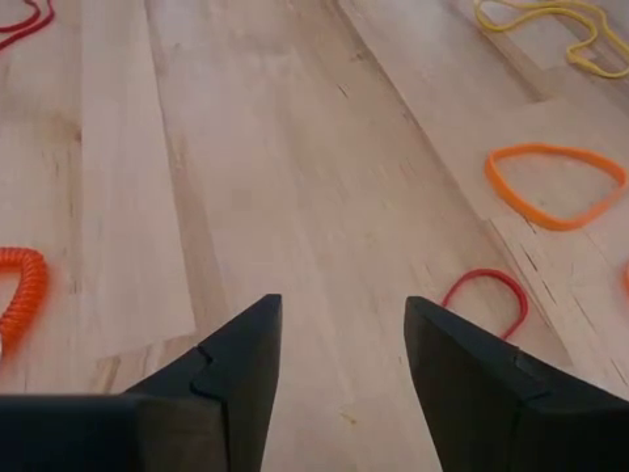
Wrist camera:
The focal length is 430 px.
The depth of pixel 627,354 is 16.6 cm.
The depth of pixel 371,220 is 20.4 cm.
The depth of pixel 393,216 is 20.5 cm.
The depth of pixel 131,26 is 30.1 cm.
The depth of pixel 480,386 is 7.0 cm.
